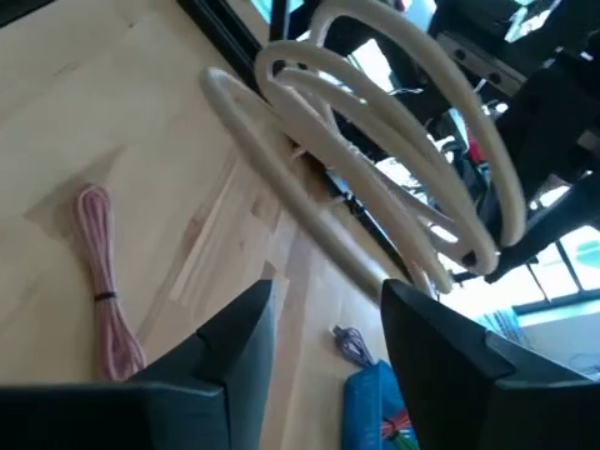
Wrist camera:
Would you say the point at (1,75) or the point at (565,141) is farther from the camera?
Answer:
point at (1,75)
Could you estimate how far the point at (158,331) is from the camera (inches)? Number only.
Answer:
12.8
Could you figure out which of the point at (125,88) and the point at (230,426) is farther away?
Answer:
point at (125,88)
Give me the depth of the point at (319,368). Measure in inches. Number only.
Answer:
18.8
